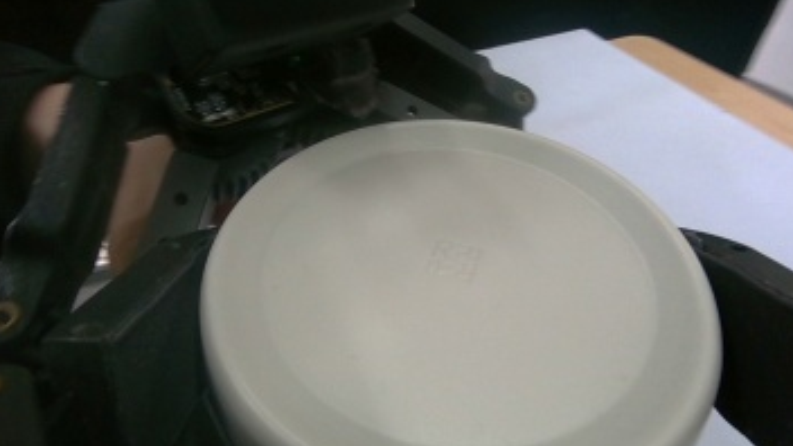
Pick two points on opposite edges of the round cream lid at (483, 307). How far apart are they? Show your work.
Physical size ≈ 7.4 cm
Edges: (201, 307), (713, 307)
Size in pixels = 713 - 201 = 512 px
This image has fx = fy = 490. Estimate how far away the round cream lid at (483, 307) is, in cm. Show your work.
Depth = focal length × physical size / size in pixels = 490 × 7.4 / 512 = 7.1 cm
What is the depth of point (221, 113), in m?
0.10
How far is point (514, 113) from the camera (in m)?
0.14
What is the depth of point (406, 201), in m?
0.09
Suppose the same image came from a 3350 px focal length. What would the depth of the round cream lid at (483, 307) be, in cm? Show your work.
Depth = focal length × physical size / size in pixels = 3350 × 7.4 / 512 = 48.4 cm
